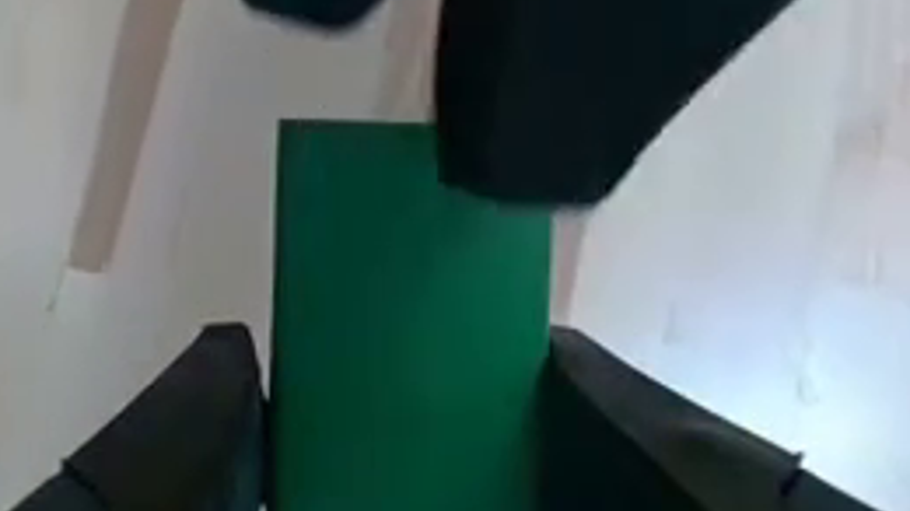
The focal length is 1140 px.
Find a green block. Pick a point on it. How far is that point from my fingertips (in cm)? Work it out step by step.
Where the fingertips would meet: pixel (402, 370), depth ~ 10.9 cm
Green block: pixel (414, 264), depth ~ 9.7 cm
Ahead = object depth - fingertip depth = 9.7 - 10.9 = -1.2 cm
Right of the fingertips ~ 0.0 cm
Down from the fingertips ~ -1.1 cm
Total distance = sqrt(ahead**2 + right**2 + down**2) = sqrt((-1.2)**2 + 0.0**2 + (-1.1)**2) = 1.6 cm
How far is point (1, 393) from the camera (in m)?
0.224
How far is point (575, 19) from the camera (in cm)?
6.4
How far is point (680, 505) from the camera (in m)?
0.072
